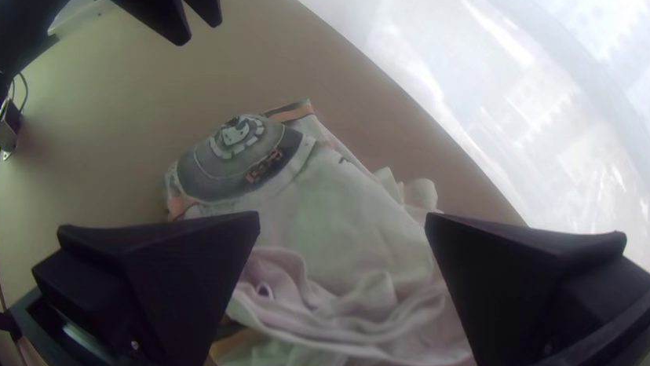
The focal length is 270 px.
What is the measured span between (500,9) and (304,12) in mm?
391

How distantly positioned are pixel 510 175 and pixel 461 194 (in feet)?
1.041

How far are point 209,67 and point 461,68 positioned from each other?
1.664 ft

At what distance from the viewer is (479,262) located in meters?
0.067

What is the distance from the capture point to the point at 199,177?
0.229 m

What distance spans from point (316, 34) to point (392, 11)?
11.47 inches

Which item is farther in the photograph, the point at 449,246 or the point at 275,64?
the point at 275,64

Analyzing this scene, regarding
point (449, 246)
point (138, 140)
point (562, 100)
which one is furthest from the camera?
point (562, 100)

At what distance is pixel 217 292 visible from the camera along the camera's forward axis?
77mm

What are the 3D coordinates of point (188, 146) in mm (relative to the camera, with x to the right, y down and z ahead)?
(-165, -39, 293)

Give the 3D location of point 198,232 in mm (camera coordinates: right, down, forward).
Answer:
(-35, 14, 68)

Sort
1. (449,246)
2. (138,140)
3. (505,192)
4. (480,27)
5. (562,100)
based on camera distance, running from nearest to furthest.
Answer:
(449,246) → (138,140) → (562,100) → (480,27) → (505,192)

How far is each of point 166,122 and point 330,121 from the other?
8.54 inches

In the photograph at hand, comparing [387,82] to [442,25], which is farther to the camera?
[442,25]

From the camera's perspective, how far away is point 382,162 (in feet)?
1.060

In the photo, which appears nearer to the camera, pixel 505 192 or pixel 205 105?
pixel 205 105

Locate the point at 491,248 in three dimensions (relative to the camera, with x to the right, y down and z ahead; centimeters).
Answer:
(4.4, 1.9, 6.1)

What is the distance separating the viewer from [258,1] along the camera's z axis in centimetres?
45.0

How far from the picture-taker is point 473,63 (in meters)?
0.470

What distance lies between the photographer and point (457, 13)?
435 mm

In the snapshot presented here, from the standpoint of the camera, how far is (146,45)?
359 mm

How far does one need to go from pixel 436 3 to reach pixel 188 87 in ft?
1.727

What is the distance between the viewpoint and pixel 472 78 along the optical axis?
0.493m
